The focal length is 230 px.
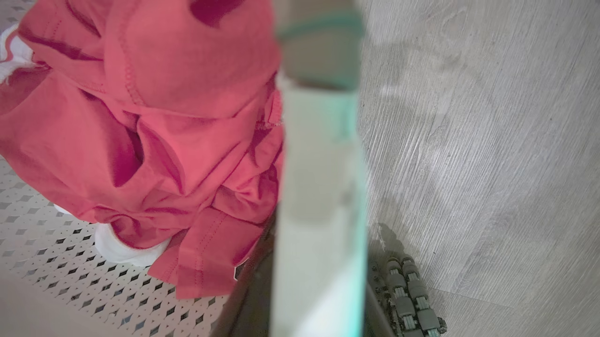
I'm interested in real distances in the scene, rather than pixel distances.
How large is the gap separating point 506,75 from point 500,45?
3.7cm

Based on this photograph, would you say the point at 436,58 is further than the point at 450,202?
No

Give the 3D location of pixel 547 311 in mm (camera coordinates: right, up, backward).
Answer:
(416, -210, -357)

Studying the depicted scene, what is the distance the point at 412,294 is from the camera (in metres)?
0.33

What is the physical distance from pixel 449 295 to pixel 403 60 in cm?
38.4

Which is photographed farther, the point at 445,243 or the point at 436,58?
the point at 445,243

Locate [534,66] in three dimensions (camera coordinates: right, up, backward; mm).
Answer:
(290, 149, -267)

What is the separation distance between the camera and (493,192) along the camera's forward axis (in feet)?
1.07

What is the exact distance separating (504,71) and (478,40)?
0.167 ft

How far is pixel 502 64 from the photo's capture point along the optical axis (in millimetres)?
275

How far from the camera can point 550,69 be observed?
0.864 feet

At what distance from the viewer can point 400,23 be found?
28.5 cm

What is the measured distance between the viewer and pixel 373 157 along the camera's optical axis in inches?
13.74

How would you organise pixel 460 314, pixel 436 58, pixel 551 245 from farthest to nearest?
1. pixel 460 314
2. pixel 551 245
3. pixel 436 58

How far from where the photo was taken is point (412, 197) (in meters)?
0.35

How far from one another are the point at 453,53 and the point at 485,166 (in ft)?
0.53

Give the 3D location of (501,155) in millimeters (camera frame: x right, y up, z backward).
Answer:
(279, 44, -308)

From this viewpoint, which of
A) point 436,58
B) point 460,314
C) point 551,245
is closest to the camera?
point 436,58

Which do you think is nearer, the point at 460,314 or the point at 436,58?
the point at 436,58

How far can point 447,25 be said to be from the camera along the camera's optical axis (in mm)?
275

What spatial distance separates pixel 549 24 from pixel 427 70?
0.466 feet

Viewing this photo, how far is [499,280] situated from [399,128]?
30.1cm

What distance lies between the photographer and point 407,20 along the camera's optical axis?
0.28 meters
